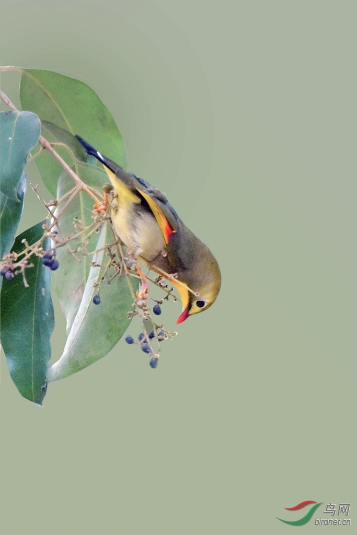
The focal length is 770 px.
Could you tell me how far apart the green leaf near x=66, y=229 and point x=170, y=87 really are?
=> 10.9 cm
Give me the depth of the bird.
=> 42.9 cm
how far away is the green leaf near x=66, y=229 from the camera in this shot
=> 48.0 cm
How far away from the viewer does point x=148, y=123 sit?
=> 47.9 cm
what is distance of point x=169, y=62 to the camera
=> 46.6 cm
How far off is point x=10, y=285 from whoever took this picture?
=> 47.5 cm
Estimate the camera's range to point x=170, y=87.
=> 47.2 cm
